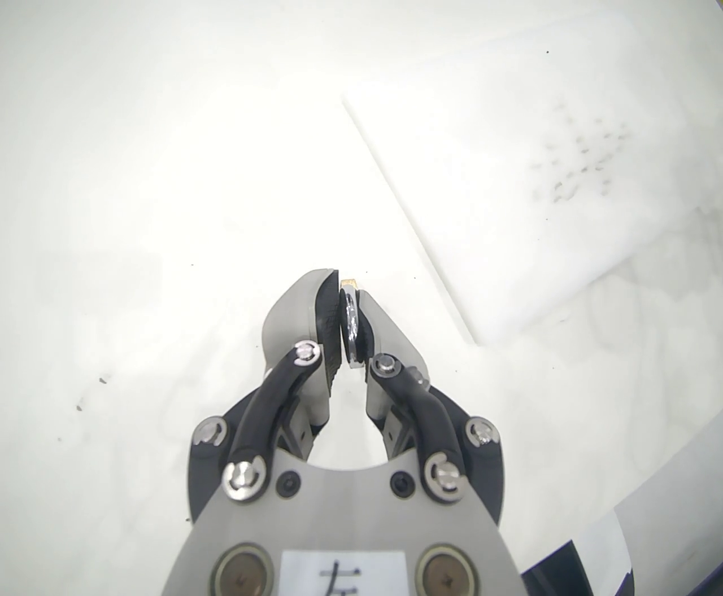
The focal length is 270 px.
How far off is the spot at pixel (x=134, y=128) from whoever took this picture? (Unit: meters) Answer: 0.168 m
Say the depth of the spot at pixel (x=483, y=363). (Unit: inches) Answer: 7.3 in
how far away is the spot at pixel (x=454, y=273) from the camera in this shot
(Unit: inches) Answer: 7.3 in
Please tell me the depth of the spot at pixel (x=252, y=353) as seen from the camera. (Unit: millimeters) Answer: 170 mm
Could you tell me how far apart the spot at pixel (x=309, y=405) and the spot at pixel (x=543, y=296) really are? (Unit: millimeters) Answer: 188 mm
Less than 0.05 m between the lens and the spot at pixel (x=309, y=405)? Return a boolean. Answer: False
